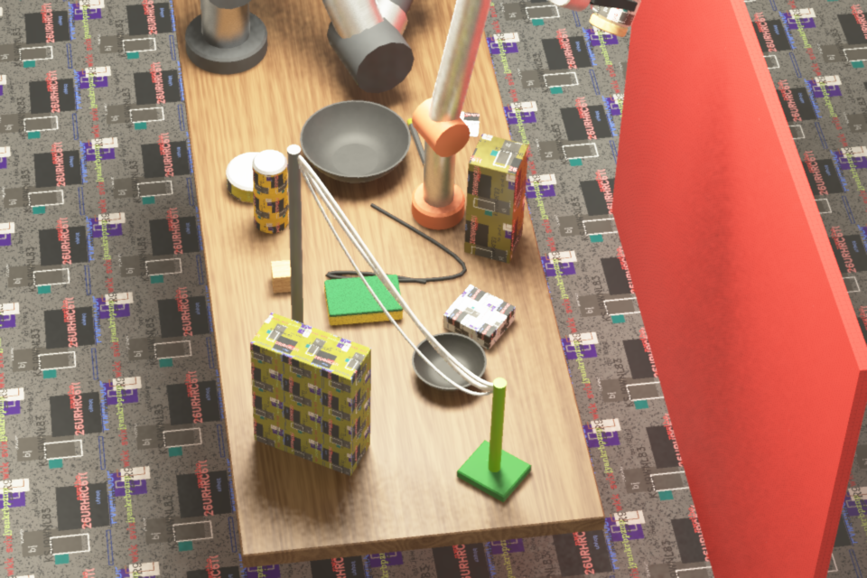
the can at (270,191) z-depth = 384 cm
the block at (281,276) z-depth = 381 cm
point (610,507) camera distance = 448 cm
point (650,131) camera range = 455 cm
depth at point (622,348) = 473 cm
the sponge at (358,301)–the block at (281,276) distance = 12 cm
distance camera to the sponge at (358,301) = 379 cm
